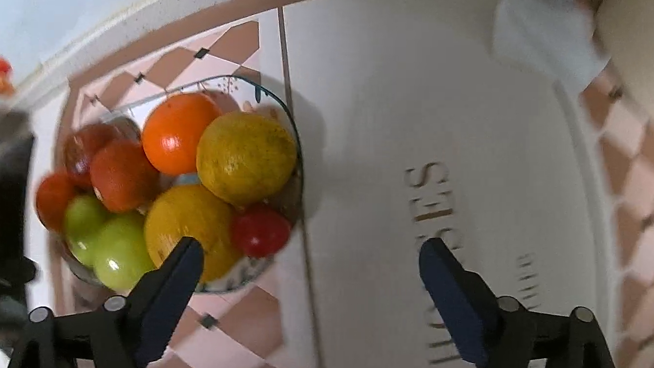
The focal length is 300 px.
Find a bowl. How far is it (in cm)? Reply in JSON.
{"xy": [234, 279], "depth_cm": 17.9}
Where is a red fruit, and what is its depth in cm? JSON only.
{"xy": [261, 231], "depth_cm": 16.0}
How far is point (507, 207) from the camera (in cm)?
17.5
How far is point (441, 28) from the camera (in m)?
0.223
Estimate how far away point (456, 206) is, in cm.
18.4
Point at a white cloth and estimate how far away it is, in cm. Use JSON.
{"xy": [547, 37], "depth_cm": 18.7}
